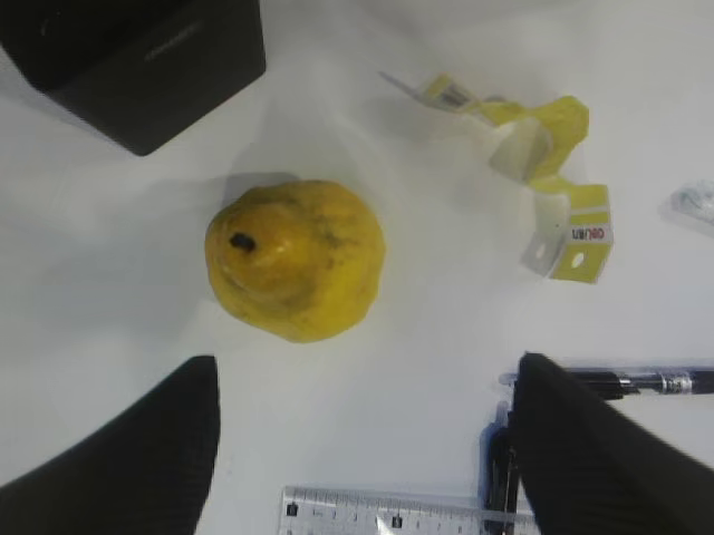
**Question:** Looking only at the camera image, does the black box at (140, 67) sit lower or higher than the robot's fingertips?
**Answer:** higher

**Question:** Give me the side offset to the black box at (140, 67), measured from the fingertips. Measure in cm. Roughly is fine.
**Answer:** left: 7 centimeters

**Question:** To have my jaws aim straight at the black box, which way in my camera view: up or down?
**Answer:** up

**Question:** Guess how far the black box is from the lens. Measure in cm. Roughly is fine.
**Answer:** 17 centimeters

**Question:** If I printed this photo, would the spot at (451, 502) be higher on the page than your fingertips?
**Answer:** no

